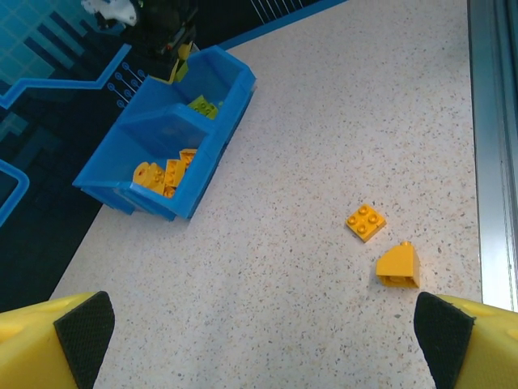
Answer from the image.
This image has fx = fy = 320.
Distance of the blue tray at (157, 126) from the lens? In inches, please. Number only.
21.9
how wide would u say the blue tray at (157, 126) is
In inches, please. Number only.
13.9
